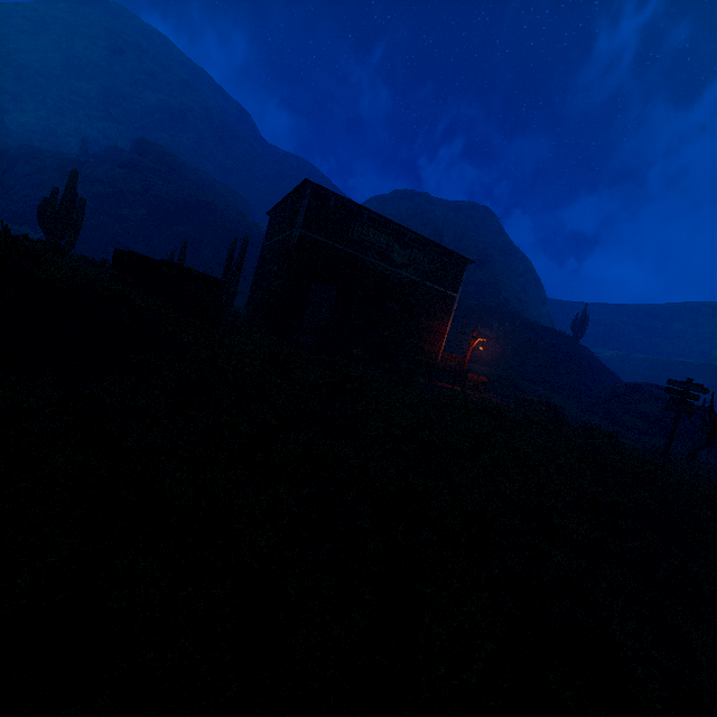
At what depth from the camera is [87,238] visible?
118ft

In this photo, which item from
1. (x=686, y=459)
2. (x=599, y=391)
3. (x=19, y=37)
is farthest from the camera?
(x=19, y=37)

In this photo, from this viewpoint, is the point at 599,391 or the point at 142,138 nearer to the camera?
the point at 599,391

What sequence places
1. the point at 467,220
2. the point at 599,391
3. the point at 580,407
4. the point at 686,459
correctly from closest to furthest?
the point at 686,459
the point at 580,407
the point at 599,391
the point at 467,220

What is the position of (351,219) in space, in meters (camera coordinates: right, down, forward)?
(-0.35, -6.71, 17.25)

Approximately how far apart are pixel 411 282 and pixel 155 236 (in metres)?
33.1

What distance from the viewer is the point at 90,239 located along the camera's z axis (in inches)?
1415

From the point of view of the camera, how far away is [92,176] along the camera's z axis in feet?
135

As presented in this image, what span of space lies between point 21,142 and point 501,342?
261ft

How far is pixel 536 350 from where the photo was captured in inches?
1344

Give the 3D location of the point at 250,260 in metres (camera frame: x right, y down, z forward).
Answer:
(-13.18, -11.95, 43.72)

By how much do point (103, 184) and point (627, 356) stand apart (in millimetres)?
83566

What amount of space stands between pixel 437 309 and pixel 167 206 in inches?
1455

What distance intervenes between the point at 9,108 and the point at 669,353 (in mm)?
131923

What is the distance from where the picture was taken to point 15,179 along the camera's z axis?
40.1 m

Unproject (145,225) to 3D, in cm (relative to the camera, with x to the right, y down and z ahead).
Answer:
(-2338, -1455, 3928)

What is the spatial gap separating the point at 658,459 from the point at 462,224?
2162 inches

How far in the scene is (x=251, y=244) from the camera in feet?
147

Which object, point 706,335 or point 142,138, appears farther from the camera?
point 706,335

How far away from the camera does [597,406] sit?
29812 mm

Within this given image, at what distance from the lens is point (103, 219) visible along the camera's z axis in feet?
125

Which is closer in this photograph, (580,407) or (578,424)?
(578,424)

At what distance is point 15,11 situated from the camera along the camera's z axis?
2928 inches
